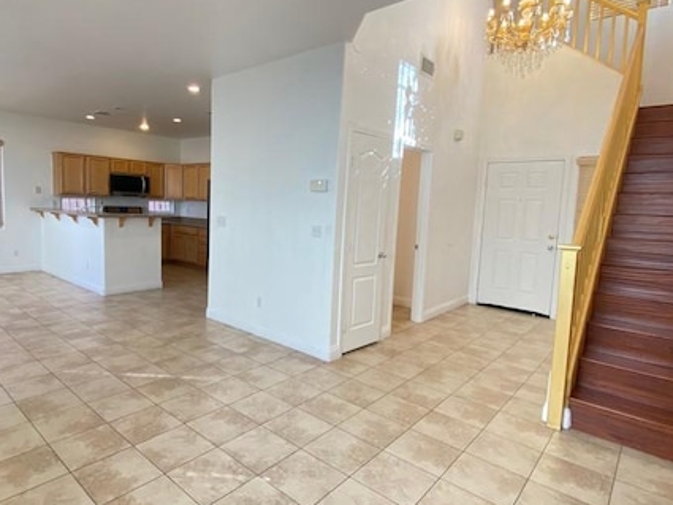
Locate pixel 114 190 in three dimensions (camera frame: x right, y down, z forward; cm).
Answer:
(-445, -124, 773)

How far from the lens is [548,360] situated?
4225 mm

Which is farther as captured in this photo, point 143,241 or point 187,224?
point 187,224

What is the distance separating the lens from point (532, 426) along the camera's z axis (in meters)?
2.96

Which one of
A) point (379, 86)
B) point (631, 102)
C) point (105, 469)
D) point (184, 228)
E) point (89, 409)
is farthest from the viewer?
point (184, 228)

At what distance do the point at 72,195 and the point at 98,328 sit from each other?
13.9ft

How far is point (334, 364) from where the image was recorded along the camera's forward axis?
372 centimetres

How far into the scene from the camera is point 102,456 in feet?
7.09

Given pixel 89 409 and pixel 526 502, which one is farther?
pixel 89 409

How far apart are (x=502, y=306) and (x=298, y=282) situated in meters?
3.42

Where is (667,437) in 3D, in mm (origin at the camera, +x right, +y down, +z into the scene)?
(1908, 1082, 2736)

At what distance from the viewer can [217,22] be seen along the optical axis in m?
3.02

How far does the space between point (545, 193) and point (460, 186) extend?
41.6 inches

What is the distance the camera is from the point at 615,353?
3.20m

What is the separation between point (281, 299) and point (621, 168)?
3.54 meters

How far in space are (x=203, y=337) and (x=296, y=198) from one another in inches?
67.5

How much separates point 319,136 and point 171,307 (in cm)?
301

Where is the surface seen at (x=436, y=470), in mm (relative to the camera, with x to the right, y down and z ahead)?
(520, 1188, 2377)

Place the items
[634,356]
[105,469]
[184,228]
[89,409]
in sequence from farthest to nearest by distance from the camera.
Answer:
[184,228], [634,356], [89,409], [105,469]

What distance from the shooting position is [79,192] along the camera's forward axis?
715 centimetres

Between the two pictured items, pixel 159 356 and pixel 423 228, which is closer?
pixel 159 356

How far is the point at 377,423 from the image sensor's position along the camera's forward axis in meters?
2.81

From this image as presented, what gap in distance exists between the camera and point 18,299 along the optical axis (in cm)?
497
